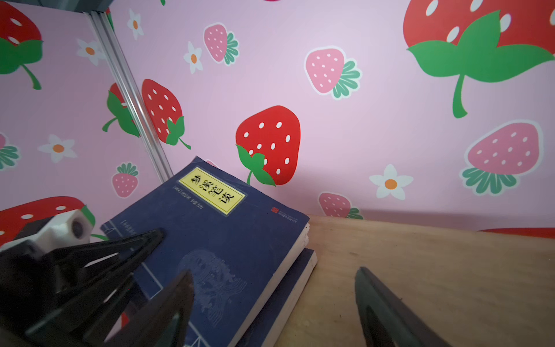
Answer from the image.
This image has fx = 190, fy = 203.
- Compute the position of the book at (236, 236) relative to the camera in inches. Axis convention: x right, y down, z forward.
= -1.4, 2.4, 7.3
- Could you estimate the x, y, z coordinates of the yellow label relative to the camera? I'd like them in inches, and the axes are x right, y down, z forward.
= -2.5, 1.0, 8.8
